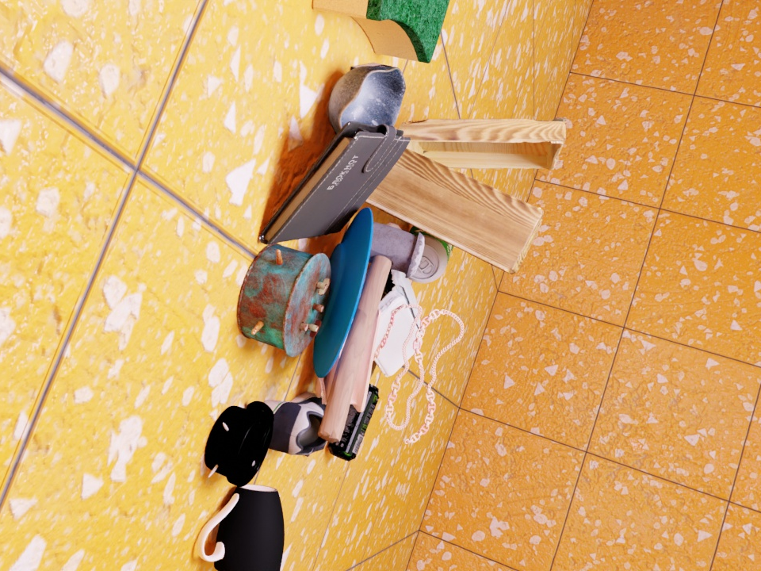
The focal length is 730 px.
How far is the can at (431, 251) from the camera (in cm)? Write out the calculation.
Edges: (418, 228), (418, 282)
True size ≈ 9.7 cm
Apparent size = 282 - 228 = 54 px
Distance from the camera = focal length * true size / apparent size = 730 * 9.7 / 54 = 131.1 cm
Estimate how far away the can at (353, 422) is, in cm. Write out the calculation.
Edges: (378, 389), (336, 457)
True size ≈ 14.0 cm
Apparent size = sqrt((378 - 336)^2 + (457 - 389)^2) = 80 px
Distance from the camera = focal length * true size / apparent size = 730 * 14.0 / 80 = 127.8 cm
